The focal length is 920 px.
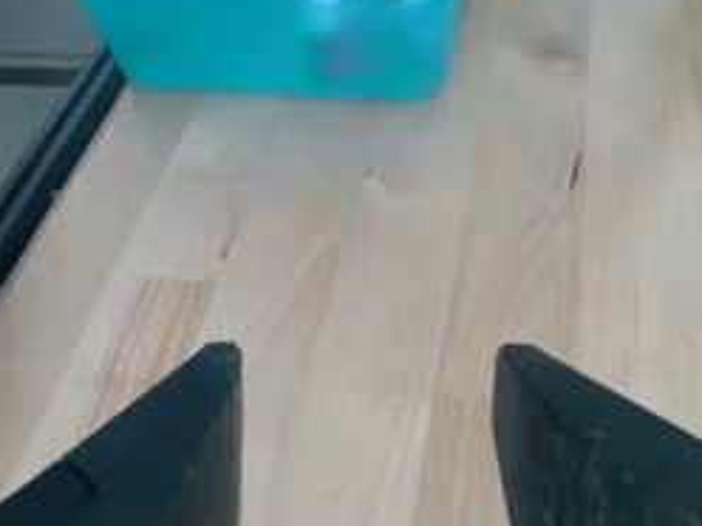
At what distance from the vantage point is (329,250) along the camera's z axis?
377mm

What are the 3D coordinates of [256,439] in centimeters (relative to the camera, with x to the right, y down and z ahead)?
(-3.3, 6.1, 31.6)

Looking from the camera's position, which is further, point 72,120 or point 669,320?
point 72,120

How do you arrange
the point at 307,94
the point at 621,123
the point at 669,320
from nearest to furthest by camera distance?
the point at 669,320 → the point at 621,123 → the point at 307,94

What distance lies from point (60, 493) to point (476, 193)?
33.7 centimetres

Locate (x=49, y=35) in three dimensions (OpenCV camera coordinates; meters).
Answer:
(-0.720, -0.545, 2.122)

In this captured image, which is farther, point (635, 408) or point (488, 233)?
point (488, 233)

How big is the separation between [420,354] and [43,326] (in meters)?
0.15

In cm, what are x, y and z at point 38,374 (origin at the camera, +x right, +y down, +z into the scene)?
(-12.0, 4.3, 34.5)

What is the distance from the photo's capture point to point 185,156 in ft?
1.41

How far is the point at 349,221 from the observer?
0.39 metres

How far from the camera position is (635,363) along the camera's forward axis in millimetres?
325

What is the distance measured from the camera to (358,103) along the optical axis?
446 mm

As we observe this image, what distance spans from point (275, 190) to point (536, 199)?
0.368 feet

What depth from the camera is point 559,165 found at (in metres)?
0.40

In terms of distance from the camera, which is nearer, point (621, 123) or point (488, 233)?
point (488, 233)

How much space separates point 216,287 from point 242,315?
0.067ft

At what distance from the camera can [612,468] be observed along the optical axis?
0.08m

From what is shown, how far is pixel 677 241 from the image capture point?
0.36 m

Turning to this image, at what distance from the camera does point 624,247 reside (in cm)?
36.4

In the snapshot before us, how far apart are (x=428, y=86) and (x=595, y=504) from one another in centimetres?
37.1

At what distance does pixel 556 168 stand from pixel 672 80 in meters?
0.08

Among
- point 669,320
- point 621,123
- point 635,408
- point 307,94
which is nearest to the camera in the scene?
point 635,408
